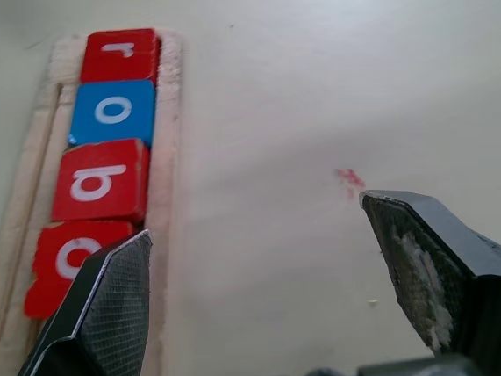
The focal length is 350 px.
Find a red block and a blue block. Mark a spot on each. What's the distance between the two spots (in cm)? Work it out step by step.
Red block: pixel (101, 176), depth ≈ 11.9 cm
Blue block: pixel (113, 110), depth ≈ 13.2 cm
Difference across the image ≈ 2.7 cm
Depth difference = 13.2 - 11.9 = 1.3 cm
Straight-line distance = √(difference across the image² + depth difference²) = √(2.7² + 1.3²) = 3.0 cm
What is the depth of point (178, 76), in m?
0.148
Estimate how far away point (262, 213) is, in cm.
12.8
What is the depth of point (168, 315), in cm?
10.8
